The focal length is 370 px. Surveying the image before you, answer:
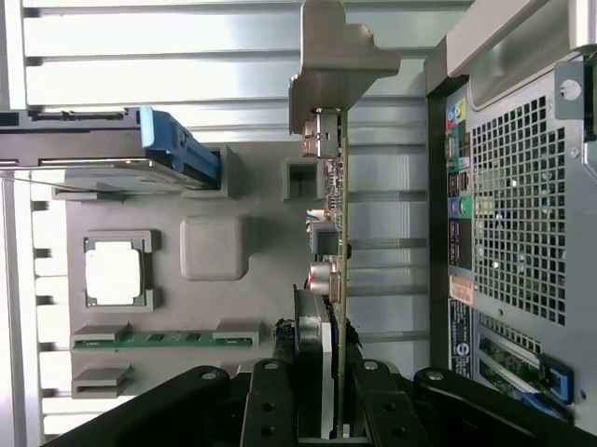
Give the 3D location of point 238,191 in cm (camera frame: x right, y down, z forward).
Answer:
(-4.8, -3.0, 29.8)

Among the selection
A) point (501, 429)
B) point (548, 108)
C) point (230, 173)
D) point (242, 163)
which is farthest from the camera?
point (242, 163)

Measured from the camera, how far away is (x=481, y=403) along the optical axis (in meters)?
0.088

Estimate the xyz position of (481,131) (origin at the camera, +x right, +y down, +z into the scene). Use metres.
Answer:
(0.119, -0.062, 0.236)

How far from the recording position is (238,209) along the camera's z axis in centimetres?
29.9

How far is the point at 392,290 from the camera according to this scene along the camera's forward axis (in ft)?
1.014

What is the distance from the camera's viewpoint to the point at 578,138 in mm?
156

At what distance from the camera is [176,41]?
303 mm

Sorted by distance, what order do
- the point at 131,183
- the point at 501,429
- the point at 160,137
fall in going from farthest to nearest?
1. the point at 131,183
2. the point at 160,137
3. the point at 501,429

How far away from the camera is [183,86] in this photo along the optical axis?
30.4 centimetres

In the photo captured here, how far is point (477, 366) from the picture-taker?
0.947 ft

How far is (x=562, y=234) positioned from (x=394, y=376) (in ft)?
0.386

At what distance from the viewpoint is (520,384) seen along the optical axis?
0.212 meters

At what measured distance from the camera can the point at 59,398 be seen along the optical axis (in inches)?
12.27

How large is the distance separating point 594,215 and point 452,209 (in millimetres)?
135

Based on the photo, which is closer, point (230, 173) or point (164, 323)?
point (230, 173)

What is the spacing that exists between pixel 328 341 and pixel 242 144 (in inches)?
8.49

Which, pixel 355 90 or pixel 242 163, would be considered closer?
pixel 355 90

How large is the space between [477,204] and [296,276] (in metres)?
0.146

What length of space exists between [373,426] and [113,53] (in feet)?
1.116

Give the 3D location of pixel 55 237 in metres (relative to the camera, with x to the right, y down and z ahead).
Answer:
(-0.205, 0.009, 0.307)

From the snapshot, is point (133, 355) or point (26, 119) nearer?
point (26, 119)

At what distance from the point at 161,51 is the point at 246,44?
7.1 centimetres
